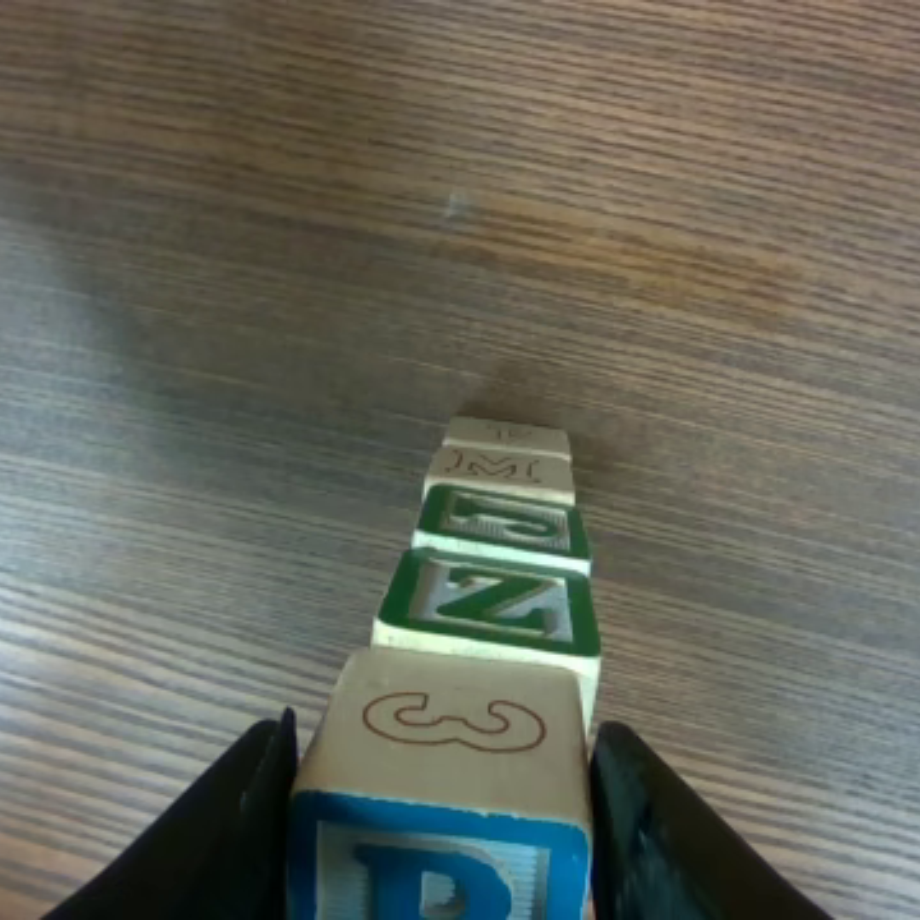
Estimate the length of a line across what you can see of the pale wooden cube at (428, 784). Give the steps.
Actual size ≈ 2.9 cm
Endpoints: (295, 784), (586, 784)
Size in the image = 586 - 295 = 291 px
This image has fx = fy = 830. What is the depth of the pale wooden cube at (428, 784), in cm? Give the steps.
Distance = focal length · actual size / size in the image = 830 · 2.9 / 291 = 8.3 cm
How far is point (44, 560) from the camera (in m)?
0.244
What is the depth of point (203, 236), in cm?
21.7
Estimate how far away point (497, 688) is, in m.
0.100
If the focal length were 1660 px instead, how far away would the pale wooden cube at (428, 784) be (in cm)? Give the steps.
Distance = focal length · actual size / size in the image = 1660 · 2.9 / 291 = 16.5 cm
